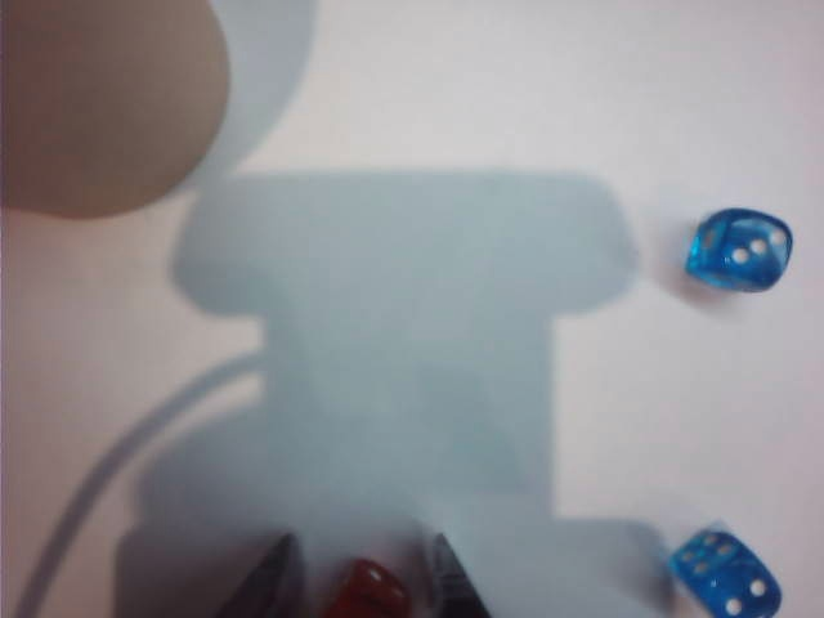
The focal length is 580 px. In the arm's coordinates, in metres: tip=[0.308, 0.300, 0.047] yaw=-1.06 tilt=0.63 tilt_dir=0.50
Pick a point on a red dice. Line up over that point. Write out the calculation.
Red dice: pixel (374, 592)
Where the gripper would land: (371, 513)
Gap right in the picture ≈ 0.002 m
Gap up in the picture ≈ -0.011 m
Picture right, in the arm's axes = (cos(yaw), sin(yaw)) = (cos(-1.06), sin(-1.06)) = (0.489, -0.872)
Picture up, in the arm's axes = (-sin(yaw), cos(yaw)) = (0.872, 0.489)
Move = gap right × picture right + gap up × picture up = 0.002 × (0.489, -0.872) + (-0.011) × (0.872, 0.489) = (-0.009, -0.007) m
New position = tip + move = (0.308, 0.300) + (-0.009, -0.007) = (0.299, 0.293) m
Length of the move = √((-0.009)² + (-0.007)²) = 0.011 m
Lined up before the move (within 0.02 m)? 0.011 < 0.02, so yes
